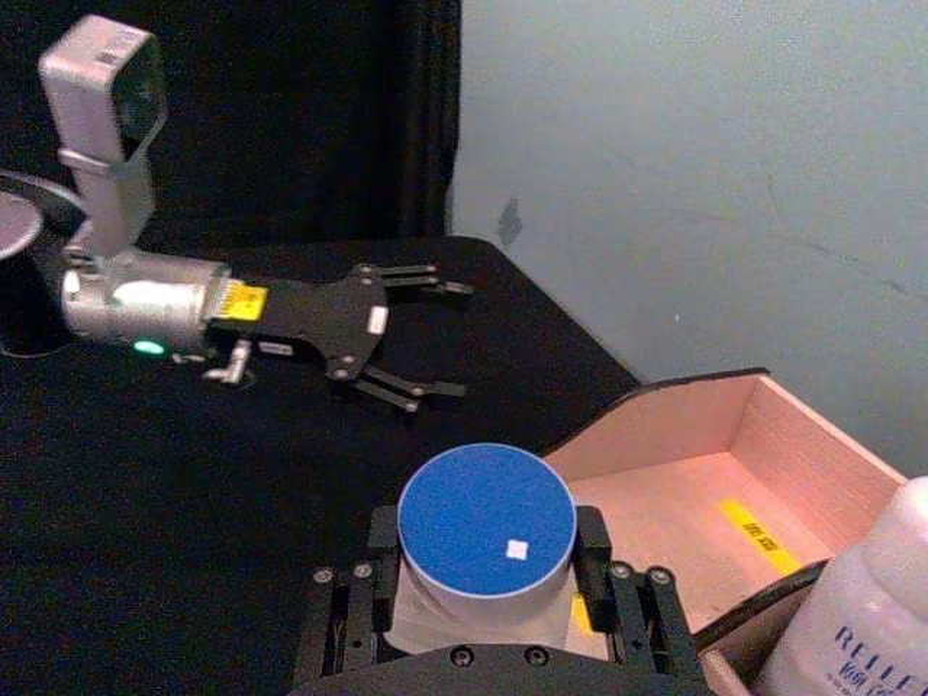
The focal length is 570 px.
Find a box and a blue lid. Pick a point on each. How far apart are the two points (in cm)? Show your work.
Box: at (719, 482), depth ≈ 31.2 cm
Blue lid: at (487, 515), depth ≈ 14.8 cm
Difference in the image plane ≈ 13.9 cm
Depth difference = 31.2 - 14.8 = 16.4 cm
Distance = √(difference in the image plane² + depth difference²) = √(13.9² + 16.4²) = 21.5 cm
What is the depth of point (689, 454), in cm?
32.5
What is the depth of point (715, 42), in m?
0.416
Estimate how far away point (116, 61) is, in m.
0.214
